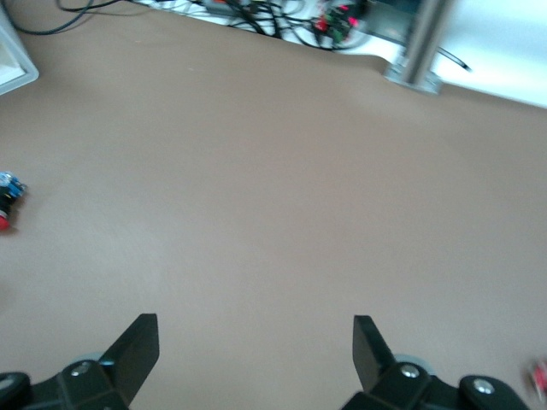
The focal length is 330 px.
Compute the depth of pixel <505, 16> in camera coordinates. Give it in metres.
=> 0.606m.
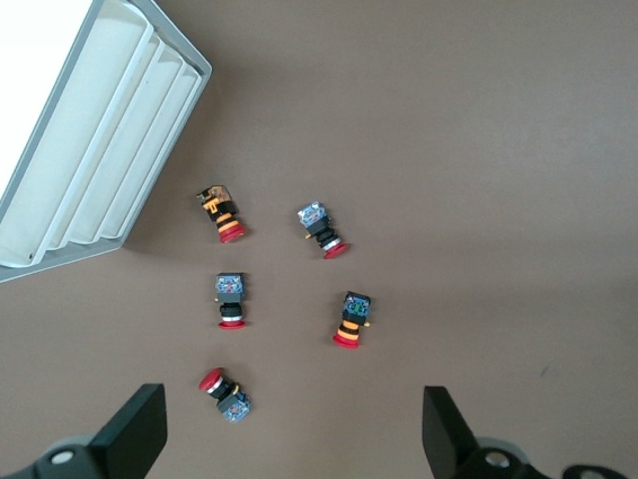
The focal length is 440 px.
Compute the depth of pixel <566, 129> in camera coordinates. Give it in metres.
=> 0.608m.
